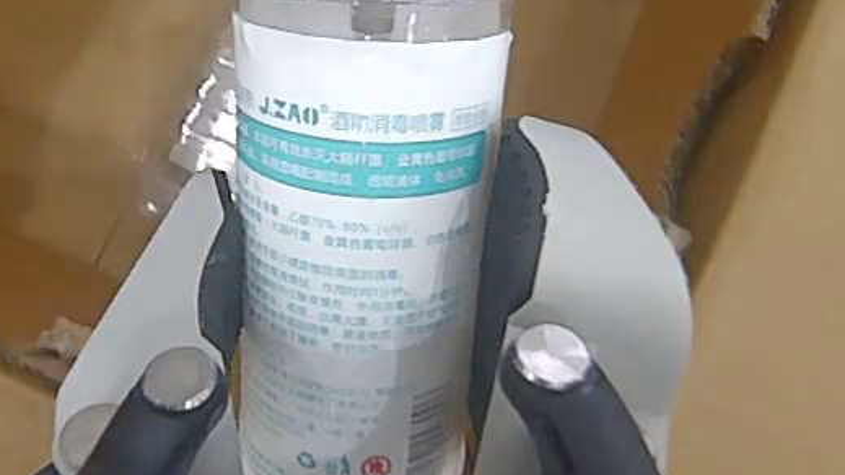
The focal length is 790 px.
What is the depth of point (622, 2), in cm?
35.0
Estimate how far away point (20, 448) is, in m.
0.168
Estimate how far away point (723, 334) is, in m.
0.162
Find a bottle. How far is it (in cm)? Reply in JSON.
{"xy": [372, 38], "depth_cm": 10.2}
